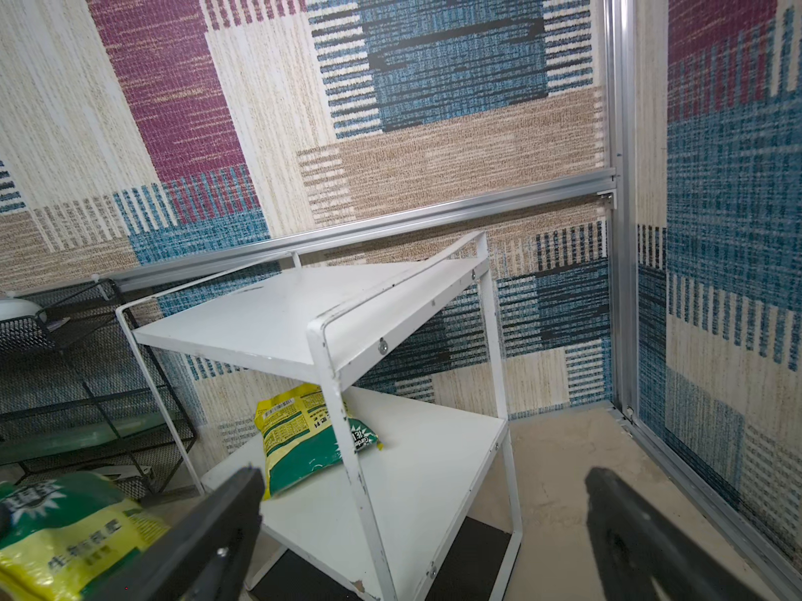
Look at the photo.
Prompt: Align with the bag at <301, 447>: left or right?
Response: left

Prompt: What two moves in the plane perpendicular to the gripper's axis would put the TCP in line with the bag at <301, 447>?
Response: 14 centimeters to the left, 21 centimeters down

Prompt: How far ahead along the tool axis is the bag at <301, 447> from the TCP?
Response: around 20 centimeters

